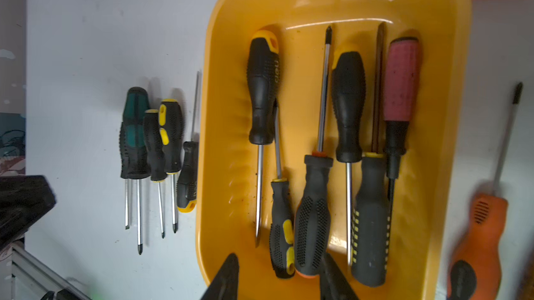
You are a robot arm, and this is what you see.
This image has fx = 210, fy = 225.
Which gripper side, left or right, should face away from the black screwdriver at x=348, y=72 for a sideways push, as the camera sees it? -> left
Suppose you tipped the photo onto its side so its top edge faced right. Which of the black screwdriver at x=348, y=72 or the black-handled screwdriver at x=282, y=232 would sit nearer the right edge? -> the black screwdriver
